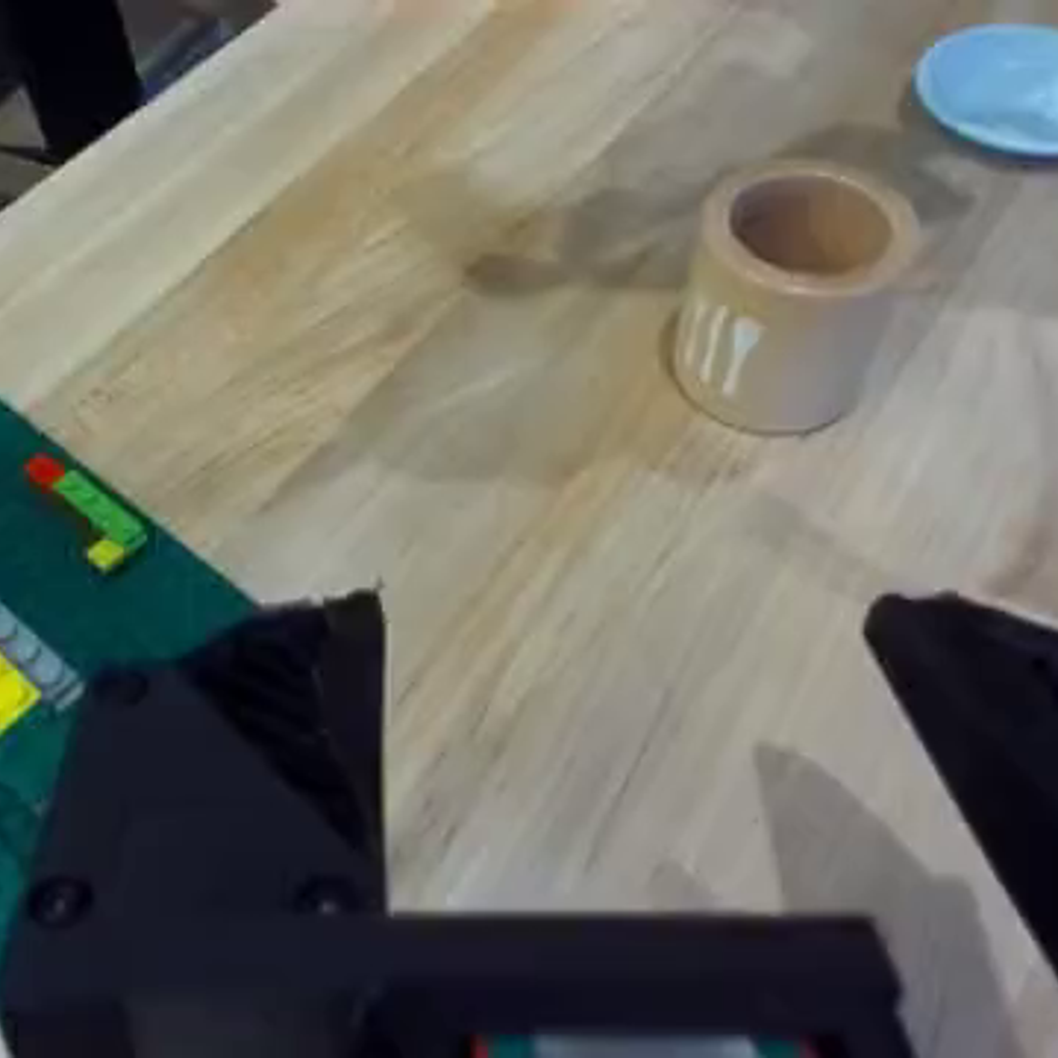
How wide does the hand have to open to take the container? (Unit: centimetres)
5.7
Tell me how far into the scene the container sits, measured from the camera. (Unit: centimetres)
28.3
